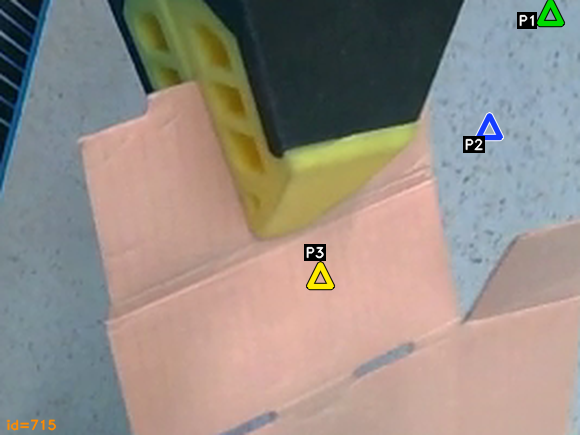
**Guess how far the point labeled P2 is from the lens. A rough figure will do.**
About 480 mm.

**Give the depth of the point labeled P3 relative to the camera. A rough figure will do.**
About 208 mm.

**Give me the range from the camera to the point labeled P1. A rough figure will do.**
About 492 mm.

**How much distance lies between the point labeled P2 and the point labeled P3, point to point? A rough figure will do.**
About 297 mm.

